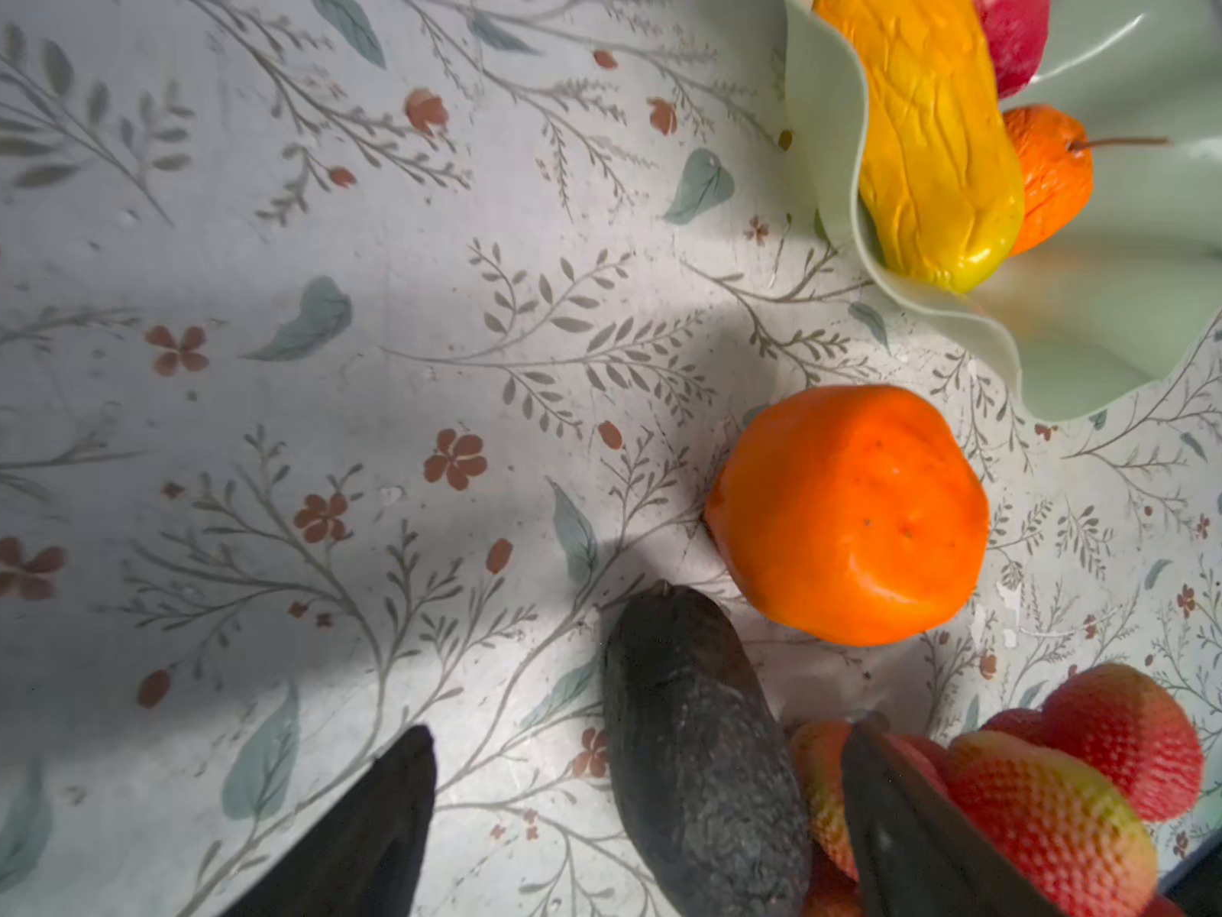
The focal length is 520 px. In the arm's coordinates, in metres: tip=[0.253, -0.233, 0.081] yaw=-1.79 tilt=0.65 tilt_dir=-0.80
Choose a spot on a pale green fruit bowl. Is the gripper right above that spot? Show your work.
Pale green fruit bowl: at (1087, 316)
Where the gripper would land: (544, 650)
Offset right in the picture ≈ 0.213 m
Offset up in the picture ≈ 0.112 m
Picture right, in the arm's axes = (cos(yaw), sin(yaw)) = (cos(-1.79), sin(-1.79)) = (-0.217, -0.976)
Picture up, in the arm's axes = (-sin(yaw), cos(yaw)) = (0.976, -0.217)
Move = offset right × picture right + offset up × picture up = 0.213 × (-0.217, -0.976) + 0.112 × (0.976, -0.217) = (0.063, -0.232) m
New position = tip + move = (0.253, -0.233) + (0.063, -0.232) = (0.316, -0.465) m
Distance to move = √(0.063² + (-0.232)²) = 0.240 m
Lined up (within 0.02 m)? 0.240 ≥ 0.02, so no
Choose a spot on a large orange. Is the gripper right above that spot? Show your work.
Large orange: at (848, 504)
Where the gripper would land: (544, 650)
Offset right in the picture ≈ 0.057 m
Offset up in the picture ≈ 0.041 m
Picture right, in the arm's axes = (cos(yaw), sin(yaw)) = (cos(-1.79), sin(-1.79)) = (-0.217, -0.976)
Picture up, in the arm's axes = (-sin(yaw), cos(yaw)) = (0.976, -0.217)
Move = offset right × picture right + offset up × picture up = 0.057 × (-0.217, -0.976) + 0.041 × (0.976, -0.217) = (0.028, -0.065) m
New position = tip + move = (0.253, -0.233) + (0.028, -0.065) = (0.281, -0.298) m
Distance to move = √(0.028² + (-0.065)²) = 0.071 m
Lined up (within 0.02 m)? 0.071 ≥ 0.02, so no
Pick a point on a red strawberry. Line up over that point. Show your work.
Red strawberry: at (1113, 717)
Where the gripper would land: (544, 650)
Offset right in the picture ≈ 0.152 m
Offset up in the picture ≈ -0.017 m
Picture right, in the arm's axes = (cos(yaw), sin(yaw)) = (cos(-1.79), sin(-1.79)) = (-0.217, -0.976)
Picture up, in the arm's axes = (-sin(yaw), cos(yaw)) = (0.976, -0.217)
Move = offset right × picture right + offset up × picture up = 0.152 × (-0.217, -0.976) + (-0.017) × (0.976, -0.217) = (-0.050, -0.145) m
New position = tip + move = (0.253, -0.233) + (-0.050, -0.145) = (0.203, -0.378) m
Distance to move = √((-0.050)² + (-0.145)²) = 0.153 m
Lined up already (within 0.02 m)? 0.153 ≥ 0.02, so no
